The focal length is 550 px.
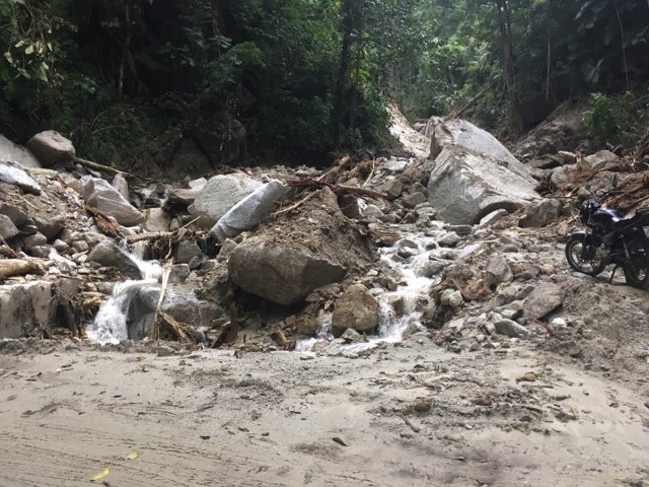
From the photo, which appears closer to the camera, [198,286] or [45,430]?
[45,430]

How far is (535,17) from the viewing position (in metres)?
18.5

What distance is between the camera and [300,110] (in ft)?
53.3

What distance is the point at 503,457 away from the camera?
9.77ft

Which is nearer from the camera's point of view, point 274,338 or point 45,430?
point 45,430

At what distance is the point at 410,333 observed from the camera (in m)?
5.88

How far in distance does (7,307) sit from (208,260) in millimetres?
2977

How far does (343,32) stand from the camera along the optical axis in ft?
53.8

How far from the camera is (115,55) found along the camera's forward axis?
46.5 ft

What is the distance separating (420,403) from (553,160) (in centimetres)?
1286

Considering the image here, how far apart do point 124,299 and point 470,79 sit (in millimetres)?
22945

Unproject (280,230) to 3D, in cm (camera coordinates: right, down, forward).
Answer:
(-58, -17, 723)

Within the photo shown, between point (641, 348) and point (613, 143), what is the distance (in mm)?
10977

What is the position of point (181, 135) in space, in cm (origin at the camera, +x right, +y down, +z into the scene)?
(-377, -283, 1432)

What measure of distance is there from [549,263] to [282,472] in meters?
4.74

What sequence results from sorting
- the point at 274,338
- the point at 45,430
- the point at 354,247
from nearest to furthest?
the point at 45,430 → the point at 274,338 → the point at 354,247

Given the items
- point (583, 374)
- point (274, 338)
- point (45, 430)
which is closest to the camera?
point (45, 430)

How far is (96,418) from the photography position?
3553 mm

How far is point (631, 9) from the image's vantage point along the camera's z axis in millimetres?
15734

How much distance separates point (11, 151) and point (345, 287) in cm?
664

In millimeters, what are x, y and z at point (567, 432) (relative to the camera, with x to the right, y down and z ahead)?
(1438, 1120, 3230)

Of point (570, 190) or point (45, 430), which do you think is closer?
point (45, 430)

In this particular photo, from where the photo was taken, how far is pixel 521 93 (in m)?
20.3
